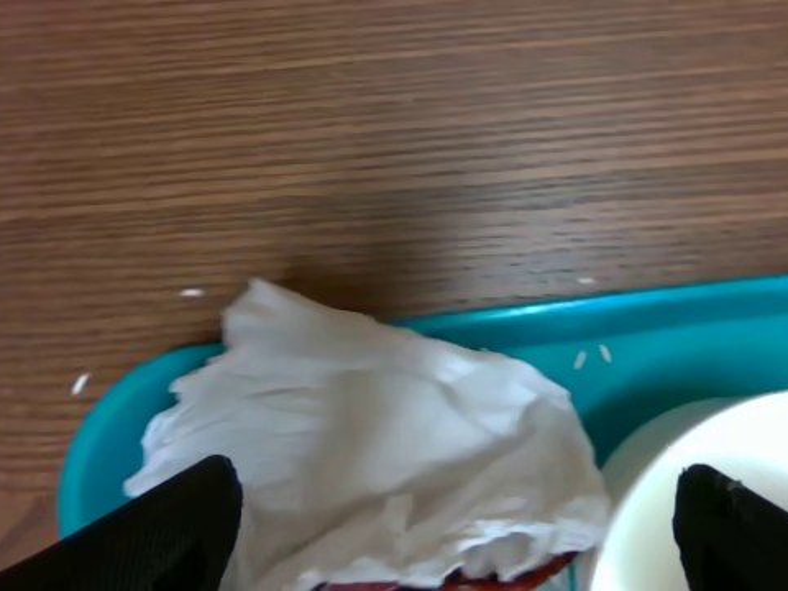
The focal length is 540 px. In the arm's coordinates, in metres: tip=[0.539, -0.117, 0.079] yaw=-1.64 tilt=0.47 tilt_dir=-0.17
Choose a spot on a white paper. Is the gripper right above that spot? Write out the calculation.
White paper: pixel (401, 437)
Going straight down, the gripper lands at: (446, 427)
Error right in the picture ≈ -0.012 m
Error up in the picture ≈ -0.002 m
Picture right, in the arm's axes = (cos(yaw), sin(yaw)) = (cos(-1.64), sin(-1.64)) = (-0.069, -0.998)
Picture up, in the arm's axes = (-sin(yaw), cos(yaw)) = (0.998, -0.069)
Move = error right × picture right + error up × picture up = -0.012 × (-0.069, -0.998) + (-0.002) × (0.998, -0.069) = (-0.001, 0.012) m
Target = tip + move = (0.539, -0.117) + (-0.001, 0.012) = (0.538, -0.105) m
Length of the move = √((-0.001)² + 0.012²) = 0.012 m
Lined up (within 0.02 m)? 0.012 < 0.02, so yes
